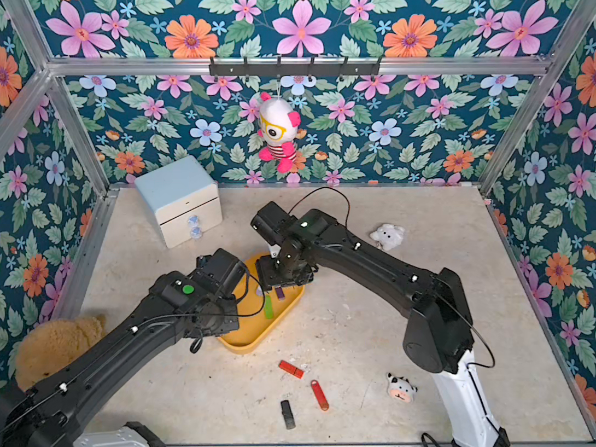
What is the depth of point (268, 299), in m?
0.995
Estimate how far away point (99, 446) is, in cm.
53.7
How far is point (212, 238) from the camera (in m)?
1.112
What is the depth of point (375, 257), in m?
0.601
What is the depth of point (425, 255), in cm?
107.2
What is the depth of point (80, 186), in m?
1.163
